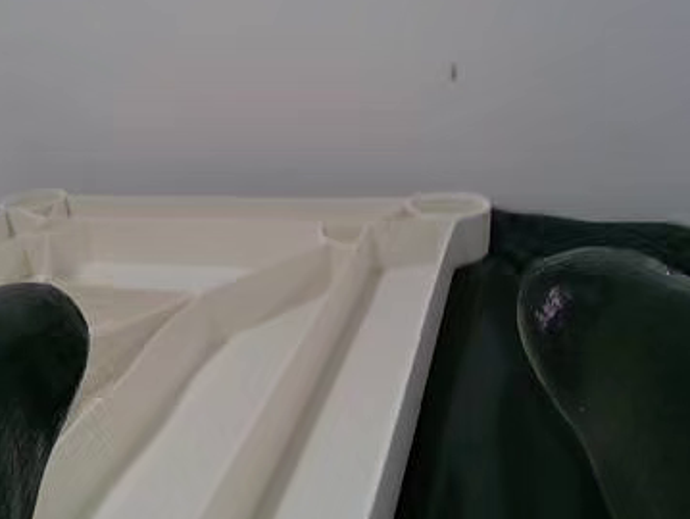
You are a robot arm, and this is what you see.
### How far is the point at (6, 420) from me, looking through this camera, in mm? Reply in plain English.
The point at (6, 420) lies at roughly 73 mm from the camera.

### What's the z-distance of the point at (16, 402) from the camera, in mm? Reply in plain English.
The distance between the camera and the point at (16, 402) comes out to 75 mm.

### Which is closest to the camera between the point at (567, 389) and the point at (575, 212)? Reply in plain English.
For the point at (567, 389) versus the point at (575, 212), closer to the camera is the point at (567, 389).

